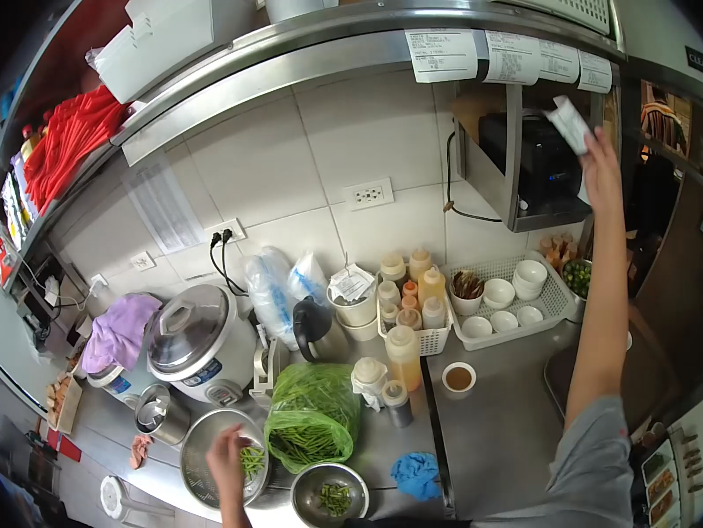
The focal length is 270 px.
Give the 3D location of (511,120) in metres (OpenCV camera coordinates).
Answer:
(0.223, -0.207, 0.293)

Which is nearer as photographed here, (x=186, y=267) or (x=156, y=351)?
(x=156, y=351)

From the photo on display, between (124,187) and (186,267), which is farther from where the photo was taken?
(186,267)

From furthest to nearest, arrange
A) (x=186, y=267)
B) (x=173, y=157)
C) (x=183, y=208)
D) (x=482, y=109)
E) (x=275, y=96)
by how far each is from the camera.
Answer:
(x=186, y=267) → (x=183, y=208) → (x=173, y=157) → (x=275, y=96) → (x=482, y=109)

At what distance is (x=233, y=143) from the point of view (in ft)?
1.87

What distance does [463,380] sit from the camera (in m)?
0.60

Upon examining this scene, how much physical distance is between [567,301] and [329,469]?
78.8cm

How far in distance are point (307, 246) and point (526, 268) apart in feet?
2.21

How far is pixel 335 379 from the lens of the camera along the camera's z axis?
1.998ft

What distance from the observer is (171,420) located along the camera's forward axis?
66.6cm

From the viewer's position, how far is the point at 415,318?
2.047 ft

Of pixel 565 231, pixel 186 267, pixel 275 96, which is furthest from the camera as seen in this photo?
pixel 186 267

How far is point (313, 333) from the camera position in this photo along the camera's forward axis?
0.66m

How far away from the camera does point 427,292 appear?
64.3 cm

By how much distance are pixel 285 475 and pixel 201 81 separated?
2.732ft

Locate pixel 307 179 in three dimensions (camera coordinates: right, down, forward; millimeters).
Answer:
(-110, -211, 645)

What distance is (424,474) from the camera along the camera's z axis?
42.4 centimetres

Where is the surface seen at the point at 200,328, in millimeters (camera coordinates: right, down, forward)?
(-424, 175, 654)

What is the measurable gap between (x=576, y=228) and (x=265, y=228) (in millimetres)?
1039

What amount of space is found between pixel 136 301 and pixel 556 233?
4.822 feet

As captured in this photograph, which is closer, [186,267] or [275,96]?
[275,96]

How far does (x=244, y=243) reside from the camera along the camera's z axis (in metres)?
0.76

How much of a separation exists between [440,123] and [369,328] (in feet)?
1.86
